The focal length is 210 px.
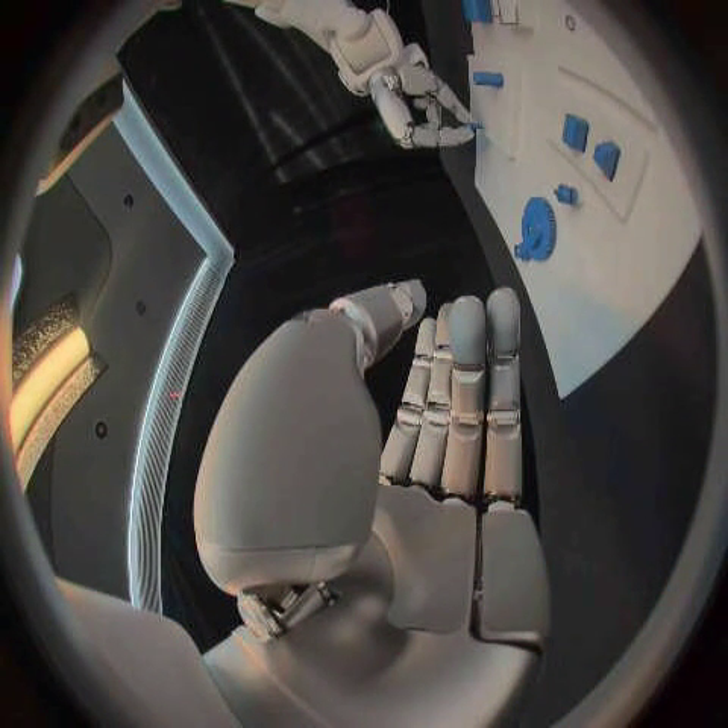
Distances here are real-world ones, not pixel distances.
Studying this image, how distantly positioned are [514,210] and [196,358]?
1564mm

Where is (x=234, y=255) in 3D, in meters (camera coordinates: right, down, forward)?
(-1.050, -0.699, 1.360)

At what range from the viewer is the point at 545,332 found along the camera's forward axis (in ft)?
0.614

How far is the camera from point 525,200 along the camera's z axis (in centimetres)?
17.0

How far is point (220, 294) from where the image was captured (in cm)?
122.4

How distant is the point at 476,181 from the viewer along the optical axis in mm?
300

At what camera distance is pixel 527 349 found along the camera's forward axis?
249 millimetres

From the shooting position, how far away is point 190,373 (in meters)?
1.018

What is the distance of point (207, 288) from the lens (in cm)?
116.1

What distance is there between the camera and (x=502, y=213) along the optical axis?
24.0 cm

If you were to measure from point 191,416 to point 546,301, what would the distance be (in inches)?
56.47

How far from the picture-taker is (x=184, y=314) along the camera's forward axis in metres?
1.022

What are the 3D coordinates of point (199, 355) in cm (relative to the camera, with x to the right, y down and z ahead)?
(-106.7, -4.8, 106.6)

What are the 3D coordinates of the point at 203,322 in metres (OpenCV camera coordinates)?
(-1.094, -0.231, 1.128)
